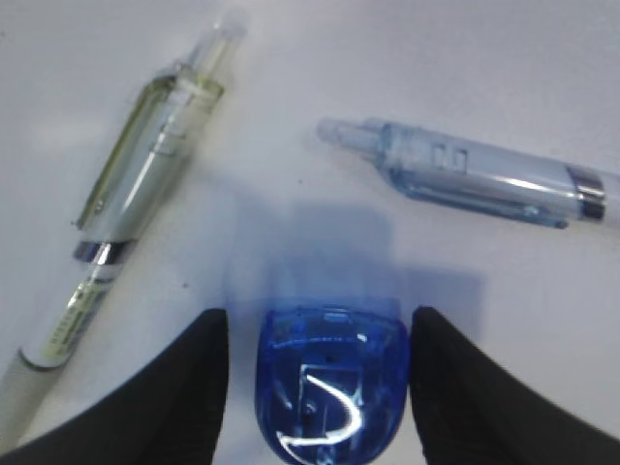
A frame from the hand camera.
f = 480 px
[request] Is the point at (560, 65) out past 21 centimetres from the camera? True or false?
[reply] False.
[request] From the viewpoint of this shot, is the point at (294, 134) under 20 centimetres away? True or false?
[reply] True.
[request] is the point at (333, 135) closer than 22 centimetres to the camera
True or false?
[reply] True.
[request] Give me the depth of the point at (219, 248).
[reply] 12.2 centimetres.
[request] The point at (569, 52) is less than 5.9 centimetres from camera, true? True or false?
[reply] False.
